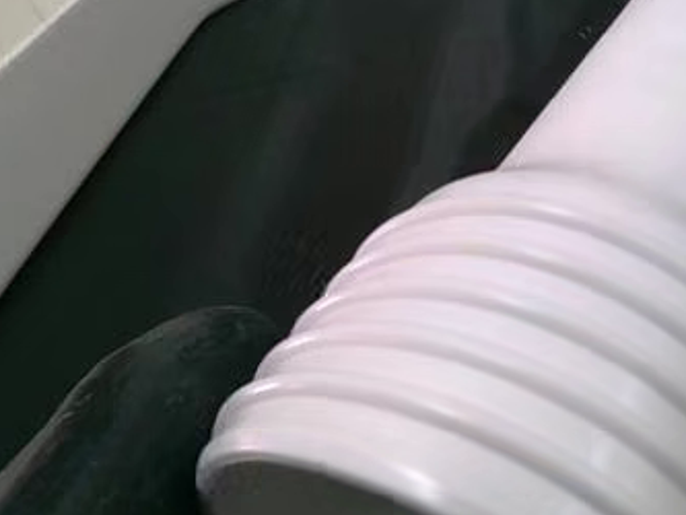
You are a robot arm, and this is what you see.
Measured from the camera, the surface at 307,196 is 15.3 cm away.
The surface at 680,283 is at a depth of 6.3 cm.
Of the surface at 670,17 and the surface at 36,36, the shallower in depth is the surface at 670,17.
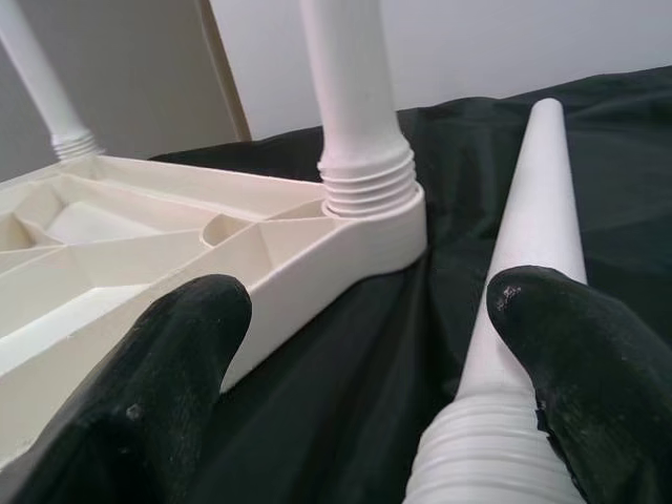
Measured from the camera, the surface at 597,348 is 6.8 cm away.
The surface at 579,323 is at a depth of 7.3 cm.
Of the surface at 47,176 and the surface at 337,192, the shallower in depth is the surface at 337,192.
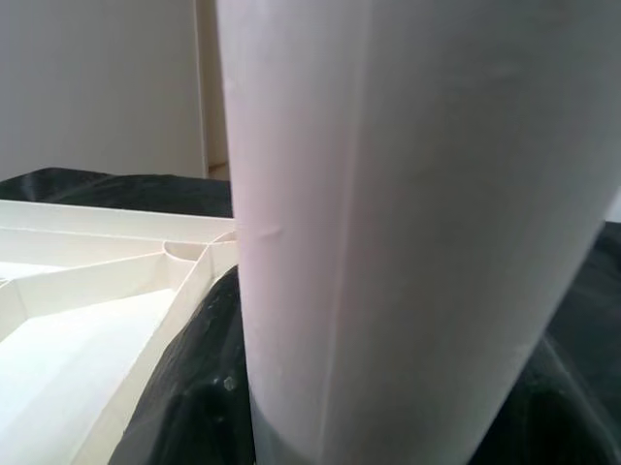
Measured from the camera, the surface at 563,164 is 4.7 cm away.
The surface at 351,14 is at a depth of 4.1 cm.
